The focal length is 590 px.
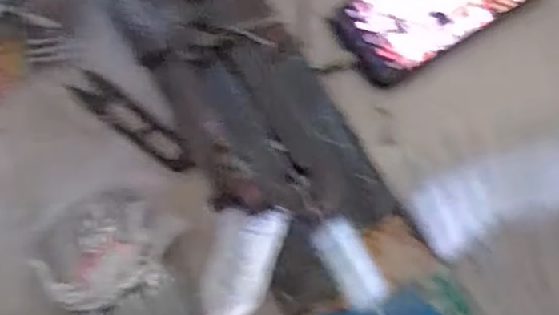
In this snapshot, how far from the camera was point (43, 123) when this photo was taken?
0.48 metres

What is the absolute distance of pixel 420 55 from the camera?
452 millimetres

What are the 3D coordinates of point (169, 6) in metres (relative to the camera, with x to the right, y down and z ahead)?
(-0.075, -0.106, 0.430)

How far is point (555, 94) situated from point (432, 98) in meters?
0.09

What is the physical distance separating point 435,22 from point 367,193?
0.16 m

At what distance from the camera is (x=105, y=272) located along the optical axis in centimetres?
40.5

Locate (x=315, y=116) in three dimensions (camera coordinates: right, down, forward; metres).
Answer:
(0.026, -0.028, 0.396)

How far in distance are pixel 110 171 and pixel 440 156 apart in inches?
9.59

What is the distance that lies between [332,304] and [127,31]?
24.5 cm

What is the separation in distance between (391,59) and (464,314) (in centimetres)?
20.3

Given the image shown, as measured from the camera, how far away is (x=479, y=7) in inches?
17.78

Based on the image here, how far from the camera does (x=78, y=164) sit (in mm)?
461

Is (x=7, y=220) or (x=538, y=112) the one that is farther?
(x=7, y=220)

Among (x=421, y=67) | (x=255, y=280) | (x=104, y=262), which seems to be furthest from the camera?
(x=421, y=67)

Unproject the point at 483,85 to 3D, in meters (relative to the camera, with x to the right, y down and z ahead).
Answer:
(0.156, -0.055, 0.431)

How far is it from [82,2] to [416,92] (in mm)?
263

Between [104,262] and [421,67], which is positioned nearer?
[104,262]

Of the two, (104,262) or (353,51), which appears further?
(353,51)

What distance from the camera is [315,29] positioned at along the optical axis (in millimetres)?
484

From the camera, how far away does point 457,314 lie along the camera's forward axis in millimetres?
358

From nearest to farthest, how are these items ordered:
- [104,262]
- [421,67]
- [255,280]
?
[255,280] → [104,262] → [421,67]

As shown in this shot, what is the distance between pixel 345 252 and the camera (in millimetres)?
272

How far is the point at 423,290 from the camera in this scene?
14.21 inches
